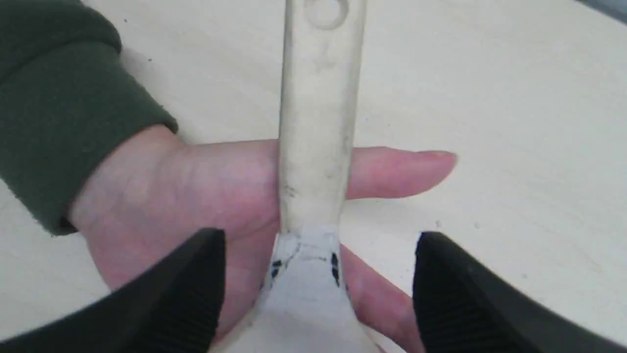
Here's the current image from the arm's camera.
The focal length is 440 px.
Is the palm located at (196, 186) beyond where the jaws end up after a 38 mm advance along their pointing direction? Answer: No
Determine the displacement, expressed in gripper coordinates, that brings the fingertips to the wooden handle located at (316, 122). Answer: 2 mm to the left, 35 mm up, 15 mm forward
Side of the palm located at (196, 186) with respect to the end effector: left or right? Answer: Left
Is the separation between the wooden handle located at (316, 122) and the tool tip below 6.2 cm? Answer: Yes
